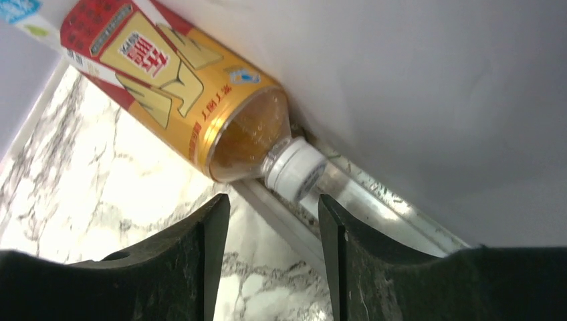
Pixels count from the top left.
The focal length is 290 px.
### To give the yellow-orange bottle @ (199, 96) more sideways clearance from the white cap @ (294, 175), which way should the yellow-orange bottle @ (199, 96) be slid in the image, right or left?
left

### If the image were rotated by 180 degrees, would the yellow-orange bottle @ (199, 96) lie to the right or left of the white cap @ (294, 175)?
right

